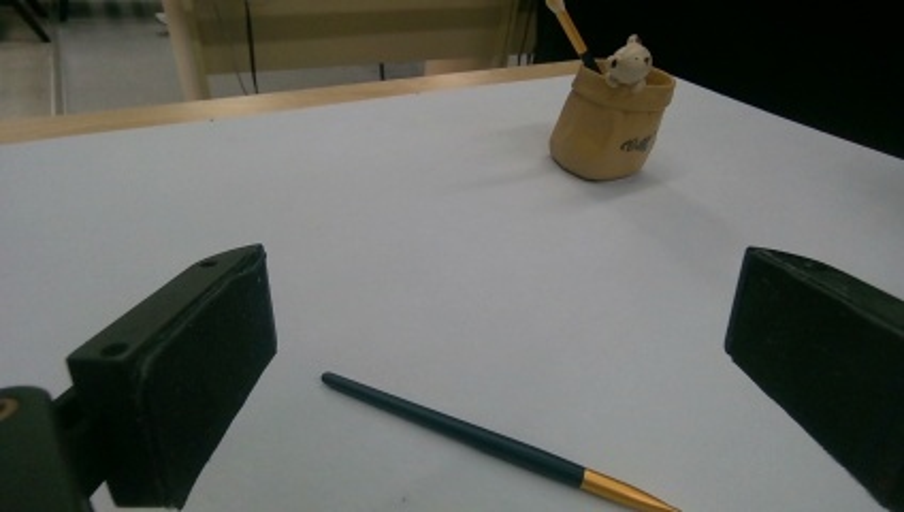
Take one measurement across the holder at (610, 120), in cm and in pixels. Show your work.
Physical size ≈ 7.7 cm
Opposite edges: (565, 101), (655, 139)
Apparent size = sqrt((655 - 565)^2 + (139 - 101)^2) = 98 px
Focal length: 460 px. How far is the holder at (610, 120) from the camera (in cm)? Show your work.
Distance from the camera = focal length * physical size / apparent size = 460 * 7.7 / 98 = 36.1 cm
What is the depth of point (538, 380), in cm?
21.2
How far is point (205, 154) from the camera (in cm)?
33.6
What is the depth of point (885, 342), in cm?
6.4
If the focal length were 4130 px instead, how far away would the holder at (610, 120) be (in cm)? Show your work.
Distance from the camera = focal length * physical size / apparent size = 4130 * 7.7 / 98 = 324.5 cm
